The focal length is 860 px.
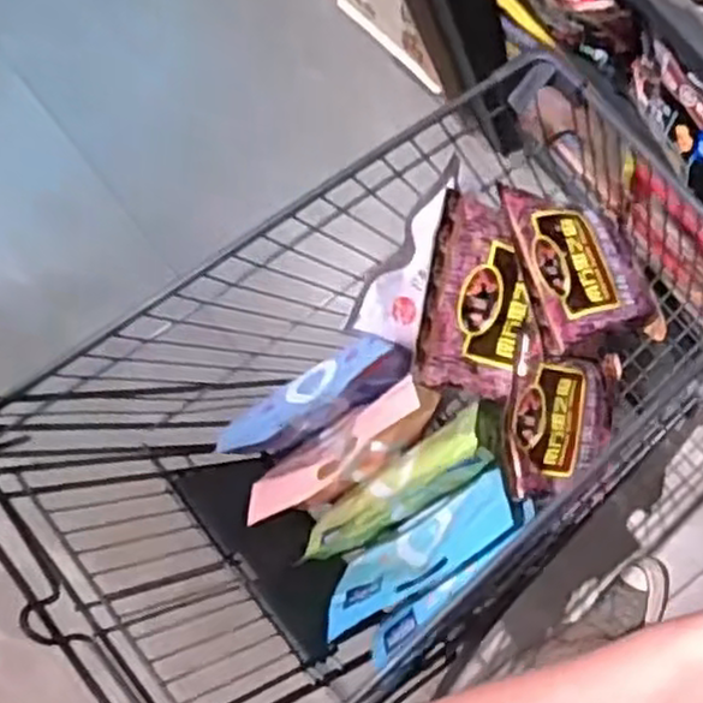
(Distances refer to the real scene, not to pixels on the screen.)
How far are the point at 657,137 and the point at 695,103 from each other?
8.0cm

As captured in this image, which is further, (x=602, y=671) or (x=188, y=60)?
(x=188, y=60)

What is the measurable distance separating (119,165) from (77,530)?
3.906ft

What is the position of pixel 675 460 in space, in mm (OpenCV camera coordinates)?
(549, 180, 1371)

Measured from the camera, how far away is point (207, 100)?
6.392 feet

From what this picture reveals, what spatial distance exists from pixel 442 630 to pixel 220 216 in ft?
3.613

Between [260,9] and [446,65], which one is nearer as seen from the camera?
[446,65]

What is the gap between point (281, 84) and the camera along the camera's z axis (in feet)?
6.160

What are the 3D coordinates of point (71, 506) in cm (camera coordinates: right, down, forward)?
(-26.0, 15.5, 88.7)

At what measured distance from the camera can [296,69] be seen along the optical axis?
1.870m

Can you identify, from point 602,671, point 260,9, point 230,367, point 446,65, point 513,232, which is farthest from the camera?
point 260,9

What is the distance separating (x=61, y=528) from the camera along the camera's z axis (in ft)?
2.832

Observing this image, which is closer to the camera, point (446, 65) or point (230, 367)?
point (230, 367)

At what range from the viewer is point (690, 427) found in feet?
4.485

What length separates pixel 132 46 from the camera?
209.0 cm

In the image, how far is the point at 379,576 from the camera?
927 mm

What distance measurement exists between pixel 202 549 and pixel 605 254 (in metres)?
0.558

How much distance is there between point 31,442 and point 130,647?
259mm

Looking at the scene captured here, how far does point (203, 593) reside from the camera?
900 mm

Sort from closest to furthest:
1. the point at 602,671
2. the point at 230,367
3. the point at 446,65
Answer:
the point at 602,671
the point at 230,367
the point at 446,65

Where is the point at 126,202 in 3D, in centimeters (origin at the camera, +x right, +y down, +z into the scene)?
(-40.9, -27.0, 186.8)

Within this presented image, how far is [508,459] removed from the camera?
2.918 feet

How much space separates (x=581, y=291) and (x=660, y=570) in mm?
593
